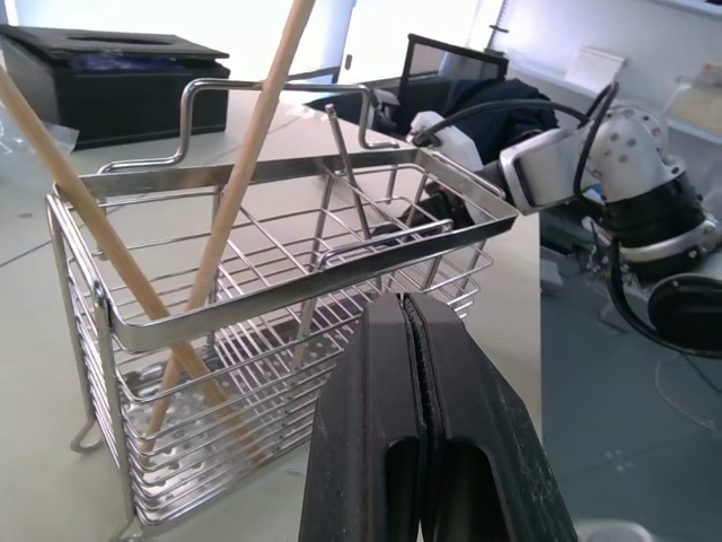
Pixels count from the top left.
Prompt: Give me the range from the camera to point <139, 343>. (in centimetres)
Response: 12.8 centimetres

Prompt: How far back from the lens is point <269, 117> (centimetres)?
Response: 18.2 centimetres

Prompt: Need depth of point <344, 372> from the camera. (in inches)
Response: 2.9 inches

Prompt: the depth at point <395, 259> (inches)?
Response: 7.6 inches

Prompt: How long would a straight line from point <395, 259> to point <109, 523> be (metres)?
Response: 0.180 metres

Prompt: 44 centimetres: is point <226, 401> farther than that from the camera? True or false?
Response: false

